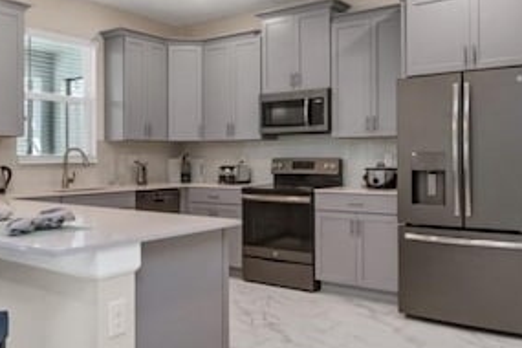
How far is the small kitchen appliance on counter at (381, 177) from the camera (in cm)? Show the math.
Edge pixels: (362, 177), (397, 177)
Physical size: about 30.4 cm
Apparent size = 397 - 362 = 35 px
Focal length: about 540 px
Depth = focal length * physical size / apparent size = 540 * 30.4 / 35 = 469.0 cm
